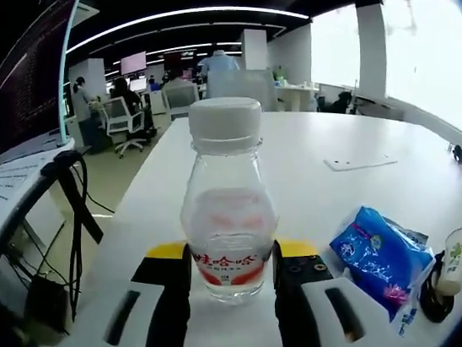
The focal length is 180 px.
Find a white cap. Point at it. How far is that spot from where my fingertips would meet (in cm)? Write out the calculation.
Where the fingertips would meet: at (222, 235), depth ≈ 12.4 cm
White cap: at (224, 123), depth ≈ 6.7 cm
Forward = object depth - fingertip depth = 6.7 - 12.4 = -5.7 cm
Right of the fingertips ≈ 0.2 cm
Down from the fingertips ≈ -6.7 cm
Straight-line distance = √(forward² + right² + down²) = √((-5.7)² + 0.2² + (-6.7)²) = 8.8 cm
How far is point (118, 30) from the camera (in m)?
3.013
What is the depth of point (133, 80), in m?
2.713
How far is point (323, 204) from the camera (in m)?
0.258
